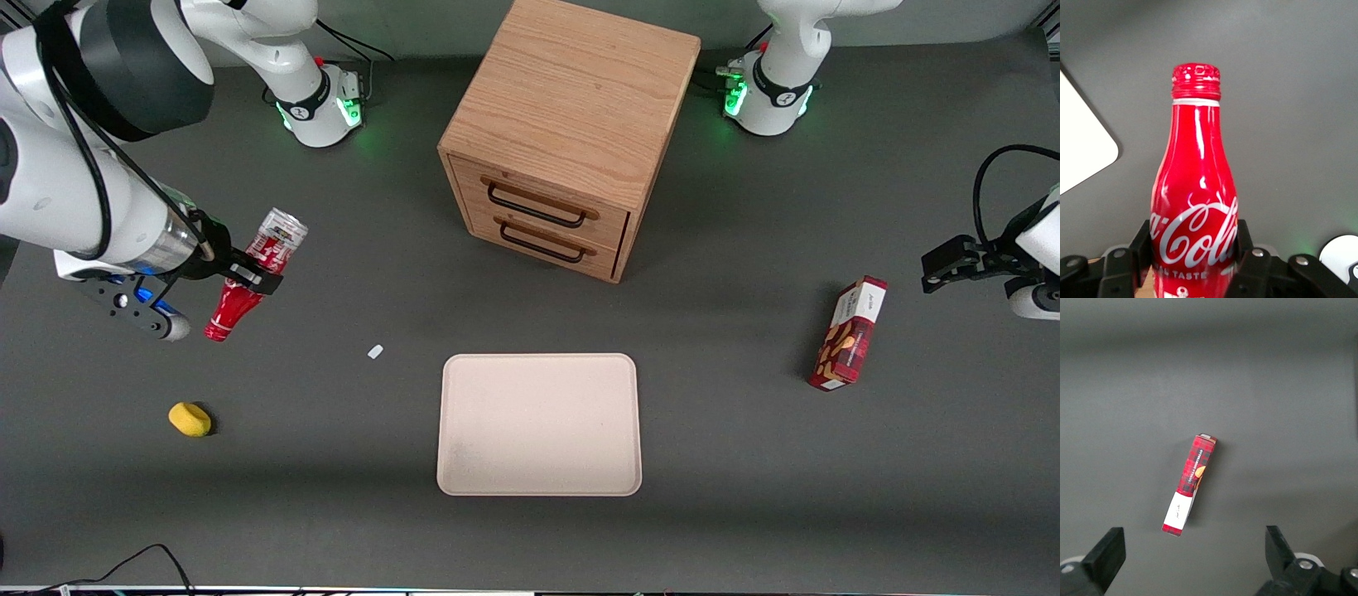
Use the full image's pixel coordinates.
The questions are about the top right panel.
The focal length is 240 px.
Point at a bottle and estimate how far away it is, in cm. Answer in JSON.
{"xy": [1194, 186], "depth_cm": 10.8}
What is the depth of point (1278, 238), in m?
0.66
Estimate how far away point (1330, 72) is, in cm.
54.6
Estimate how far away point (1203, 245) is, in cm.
10.9
